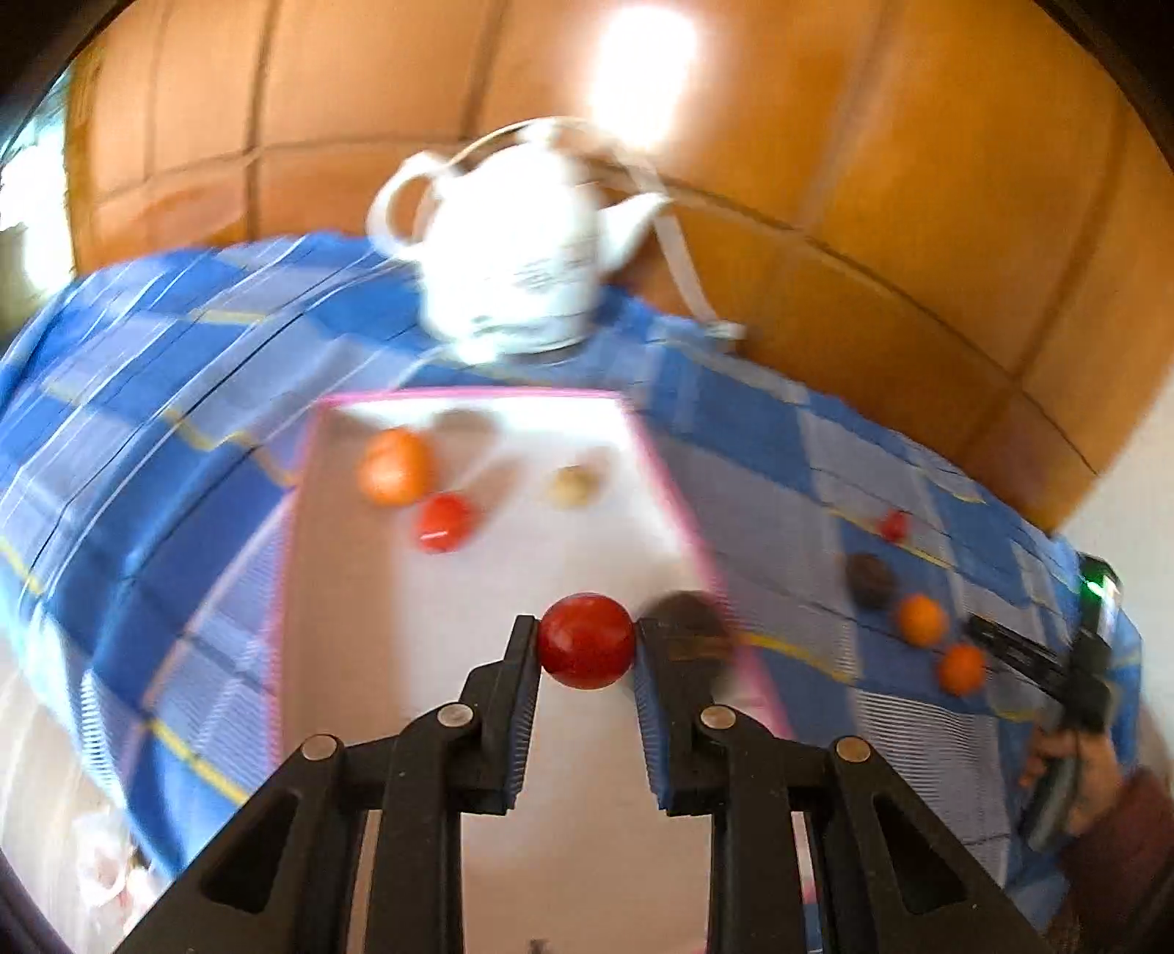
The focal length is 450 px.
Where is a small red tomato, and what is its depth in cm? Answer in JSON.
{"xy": [585, 634], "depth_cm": 10.8}
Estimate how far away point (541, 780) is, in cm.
15.4
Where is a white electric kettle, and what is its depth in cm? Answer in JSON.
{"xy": [515, 253], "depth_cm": 27.9}
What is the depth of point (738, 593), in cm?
24.3
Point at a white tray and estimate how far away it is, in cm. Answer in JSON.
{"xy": [385, 627], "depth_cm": 18.1}
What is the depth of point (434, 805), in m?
0.054
